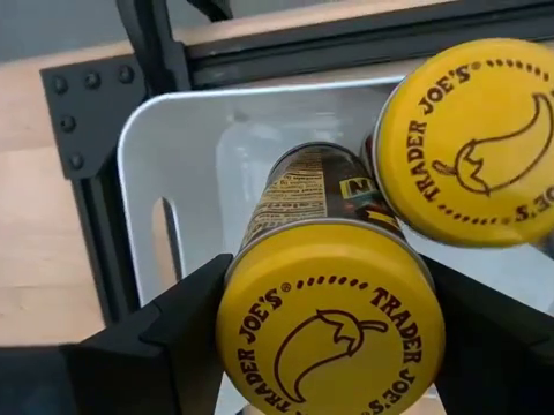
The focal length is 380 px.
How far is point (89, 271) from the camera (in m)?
0.246
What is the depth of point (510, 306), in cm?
7.1
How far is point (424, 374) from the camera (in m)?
0.074
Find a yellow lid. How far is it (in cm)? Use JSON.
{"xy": [491, 150], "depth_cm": 8.1}
